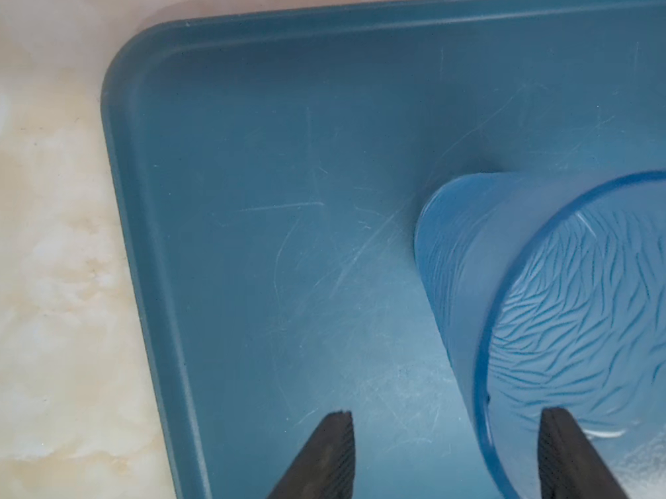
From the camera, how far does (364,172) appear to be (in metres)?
0.219

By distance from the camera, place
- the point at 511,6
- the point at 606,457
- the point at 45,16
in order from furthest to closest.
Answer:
the point at 45,16 > the point at 511,6 > the point at 606,457

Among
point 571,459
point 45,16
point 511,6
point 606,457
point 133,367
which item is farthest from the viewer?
point 133,367

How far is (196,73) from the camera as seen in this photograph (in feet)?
0.702

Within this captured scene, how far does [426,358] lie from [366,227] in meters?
0.074

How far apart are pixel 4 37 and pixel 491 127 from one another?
0.718 ft

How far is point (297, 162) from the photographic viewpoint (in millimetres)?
220

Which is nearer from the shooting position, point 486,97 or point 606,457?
point 606,457

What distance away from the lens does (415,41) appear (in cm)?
20.6

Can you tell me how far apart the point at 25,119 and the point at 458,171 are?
7.67 inches

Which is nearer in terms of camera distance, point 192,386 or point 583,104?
point 583,104

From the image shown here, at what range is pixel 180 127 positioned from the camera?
0.719 ft

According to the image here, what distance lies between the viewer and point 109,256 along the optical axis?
23.8cm

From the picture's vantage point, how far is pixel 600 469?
2.77 inches

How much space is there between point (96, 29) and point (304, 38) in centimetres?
8.9

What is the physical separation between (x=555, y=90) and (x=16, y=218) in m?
0.259

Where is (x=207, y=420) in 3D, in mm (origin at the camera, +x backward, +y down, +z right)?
(-248, 74, -55)

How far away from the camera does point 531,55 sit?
20.4 centimetres

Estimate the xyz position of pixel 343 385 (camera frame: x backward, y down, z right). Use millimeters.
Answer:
(-242, 63, 9)

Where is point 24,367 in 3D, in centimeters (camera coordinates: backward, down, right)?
(-25.0, 4.6, -13.2)

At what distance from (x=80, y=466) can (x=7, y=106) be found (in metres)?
0.157

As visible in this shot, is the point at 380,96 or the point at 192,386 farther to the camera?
the point at 192,386

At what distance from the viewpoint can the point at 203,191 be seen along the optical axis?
22.5 cm
